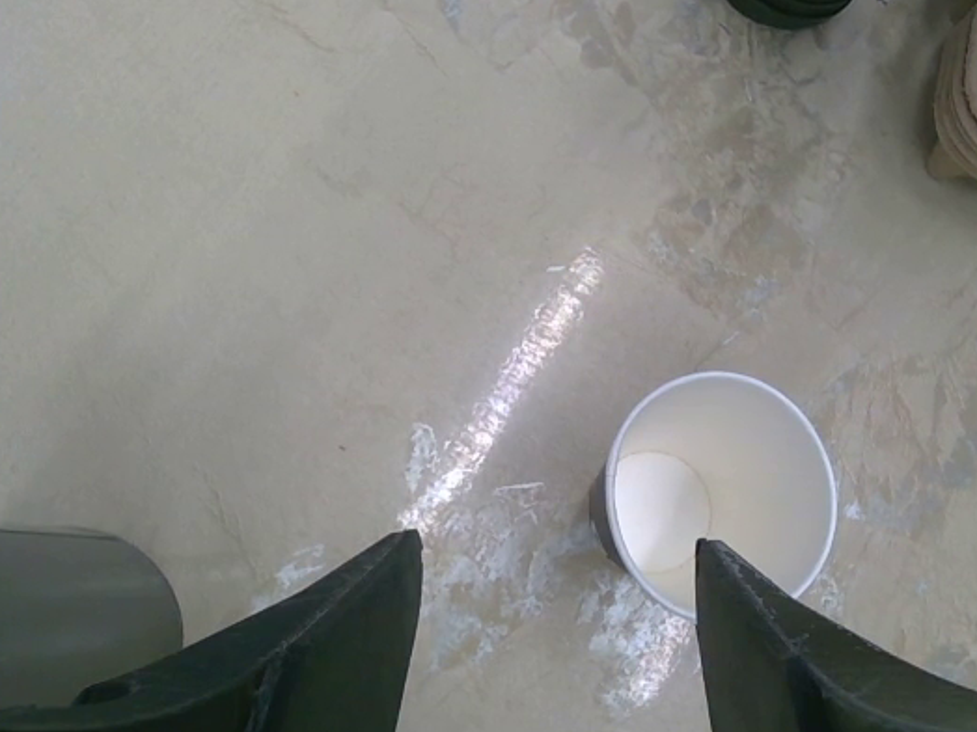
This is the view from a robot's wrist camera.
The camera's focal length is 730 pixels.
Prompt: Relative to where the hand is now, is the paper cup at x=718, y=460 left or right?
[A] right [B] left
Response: [A]

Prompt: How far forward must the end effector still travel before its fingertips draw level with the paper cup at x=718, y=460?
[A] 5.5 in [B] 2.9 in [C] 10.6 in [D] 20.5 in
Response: [A]

